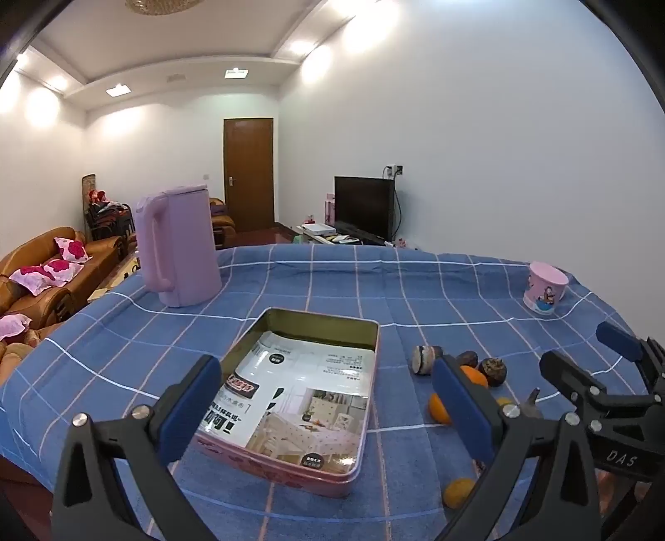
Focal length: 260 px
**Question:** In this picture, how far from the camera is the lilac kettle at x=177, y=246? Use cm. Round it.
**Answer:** Depth: 38 centimetres.

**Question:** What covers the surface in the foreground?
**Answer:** It is covered by a blue cloth with a pattern of pale crossing lines.

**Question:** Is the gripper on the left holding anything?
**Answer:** No, its jaws are open and nothing is held between them.

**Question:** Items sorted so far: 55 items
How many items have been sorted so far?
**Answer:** 55 items

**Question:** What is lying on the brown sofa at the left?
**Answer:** Pink and white cushions

